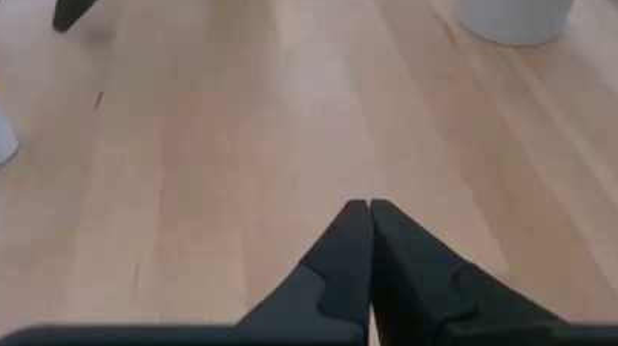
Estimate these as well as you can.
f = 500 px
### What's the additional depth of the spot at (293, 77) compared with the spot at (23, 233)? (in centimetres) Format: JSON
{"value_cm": 8.7}

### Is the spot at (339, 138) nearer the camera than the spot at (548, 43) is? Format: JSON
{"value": true}

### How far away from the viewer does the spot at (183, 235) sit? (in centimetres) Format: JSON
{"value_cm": 28.9}

